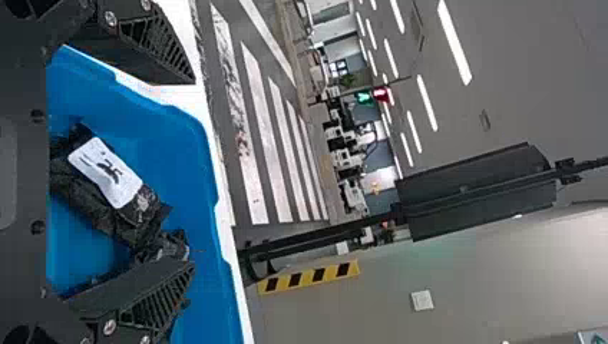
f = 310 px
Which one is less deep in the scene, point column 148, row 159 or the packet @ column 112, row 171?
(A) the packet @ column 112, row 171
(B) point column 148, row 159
A
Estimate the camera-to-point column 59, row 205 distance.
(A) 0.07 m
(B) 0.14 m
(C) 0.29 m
C
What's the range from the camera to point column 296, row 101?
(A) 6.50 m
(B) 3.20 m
A
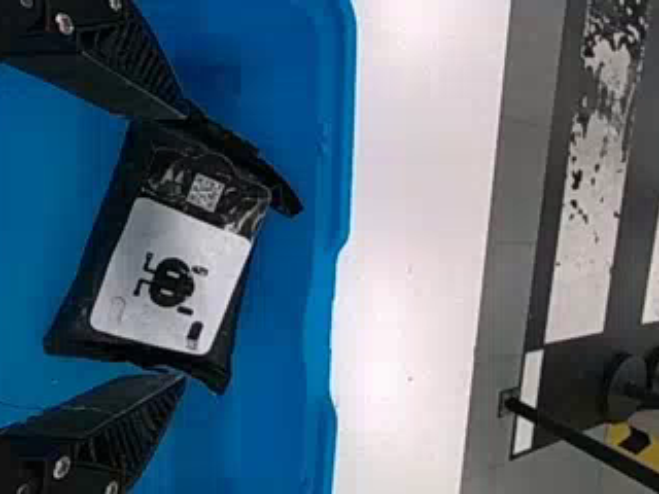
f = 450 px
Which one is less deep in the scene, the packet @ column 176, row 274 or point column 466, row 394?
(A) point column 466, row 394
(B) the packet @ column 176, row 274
B
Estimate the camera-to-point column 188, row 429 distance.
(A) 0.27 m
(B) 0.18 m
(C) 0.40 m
A
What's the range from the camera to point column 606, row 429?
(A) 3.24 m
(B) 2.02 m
B
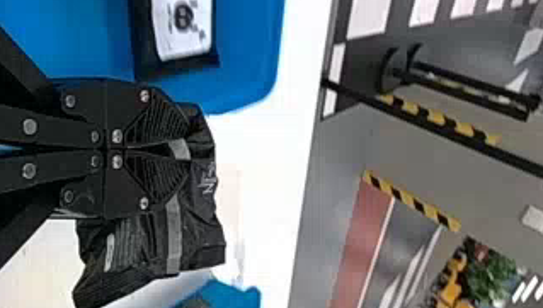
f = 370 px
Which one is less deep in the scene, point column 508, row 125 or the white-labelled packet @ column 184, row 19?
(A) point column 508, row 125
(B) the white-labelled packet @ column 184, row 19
B
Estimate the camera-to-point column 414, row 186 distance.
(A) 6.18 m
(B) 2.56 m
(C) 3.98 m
B
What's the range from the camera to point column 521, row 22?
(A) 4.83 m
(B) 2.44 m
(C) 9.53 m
A
